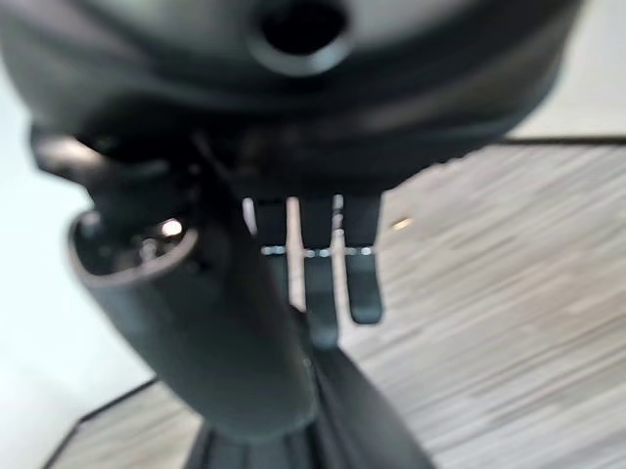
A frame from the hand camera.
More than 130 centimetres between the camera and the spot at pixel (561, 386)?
no
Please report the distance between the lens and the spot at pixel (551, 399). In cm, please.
It's roughly 61.3 centimetres from the lens.
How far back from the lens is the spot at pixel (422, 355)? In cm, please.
Roughly 87.0 centimetres from the viewpoint.
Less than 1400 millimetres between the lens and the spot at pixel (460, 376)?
yes
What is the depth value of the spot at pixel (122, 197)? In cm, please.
Close to 6.5 centimetres.
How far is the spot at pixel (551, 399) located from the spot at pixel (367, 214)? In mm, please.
roughly 761 millimetres
